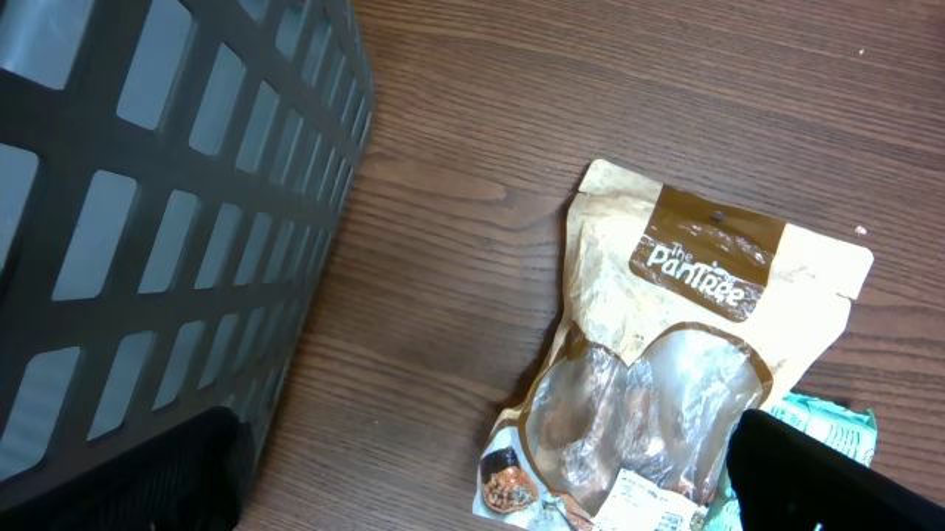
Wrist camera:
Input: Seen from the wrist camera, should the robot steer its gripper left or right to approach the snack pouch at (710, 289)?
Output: right
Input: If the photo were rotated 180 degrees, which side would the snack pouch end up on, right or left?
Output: left
